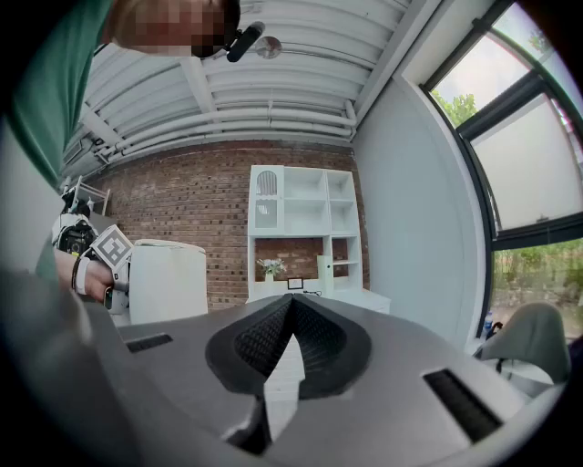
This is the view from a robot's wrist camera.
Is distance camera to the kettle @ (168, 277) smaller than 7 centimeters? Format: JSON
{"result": false}
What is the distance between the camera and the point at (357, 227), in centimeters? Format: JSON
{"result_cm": 125.0}
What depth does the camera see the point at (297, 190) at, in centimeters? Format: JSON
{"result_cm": 148.8}
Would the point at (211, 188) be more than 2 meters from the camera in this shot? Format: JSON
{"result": false}
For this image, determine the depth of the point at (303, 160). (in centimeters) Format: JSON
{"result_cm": 166.9}
